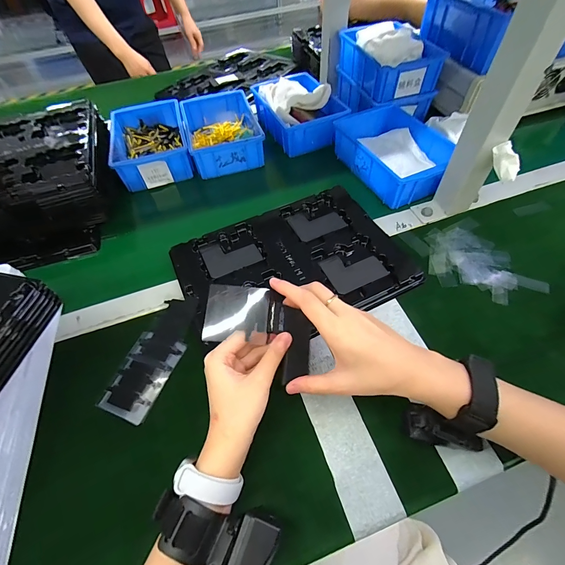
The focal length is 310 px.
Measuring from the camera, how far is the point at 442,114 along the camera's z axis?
0.633m

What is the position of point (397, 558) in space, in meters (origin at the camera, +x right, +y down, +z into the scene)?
(0.148, 0.358, 0.400)

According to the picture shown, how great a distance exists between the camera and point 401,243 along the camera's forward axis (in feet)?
1.499

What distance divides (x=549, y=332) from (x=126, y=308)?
1.790 ft

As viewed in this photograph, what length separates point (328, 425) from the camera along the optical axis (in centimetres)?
32.6

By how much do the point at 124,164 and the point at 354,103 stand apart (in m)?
0.495

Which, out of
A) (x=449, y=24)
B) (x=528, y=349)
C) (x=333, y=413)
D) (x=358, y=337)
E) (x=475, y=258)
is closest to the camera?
(x=358, y=337)

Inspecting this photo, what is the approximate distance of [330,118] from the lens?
1.875ft

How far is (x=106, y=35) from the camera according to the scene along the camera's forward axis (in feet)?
3.536

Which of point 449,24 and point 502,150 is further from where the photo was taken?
point 449,24

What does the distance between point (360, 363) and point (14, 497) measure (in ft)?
1.176

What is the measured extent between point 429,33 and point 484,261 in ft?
1.684

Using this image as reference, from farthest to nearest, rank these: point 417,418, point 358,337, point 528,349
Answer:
point 528,349
point 417,418
point 358,337

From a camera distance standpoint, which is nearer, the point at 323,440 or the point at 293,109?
the point at 323,440

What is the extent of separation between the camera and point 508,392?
27.8 cm

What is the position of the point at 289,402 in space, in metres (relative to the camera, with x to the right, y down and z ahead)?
(0.008, 0.133, 0.341)

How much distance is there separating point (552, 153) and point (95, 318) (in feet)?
3.515

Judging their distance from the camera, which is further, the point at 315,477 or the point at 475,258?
the point at 475,258

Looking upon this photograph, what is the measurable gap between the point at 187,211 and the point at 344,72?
1.506 feet

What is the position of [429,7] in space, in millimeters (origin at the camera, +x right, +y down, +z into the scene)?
(290, -544, 610)

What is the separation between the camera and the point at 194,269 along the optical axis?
434 millimetres

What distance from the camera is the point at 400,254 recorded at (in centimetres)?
43.7

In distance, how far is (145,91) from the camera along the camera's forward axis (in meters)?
0.799
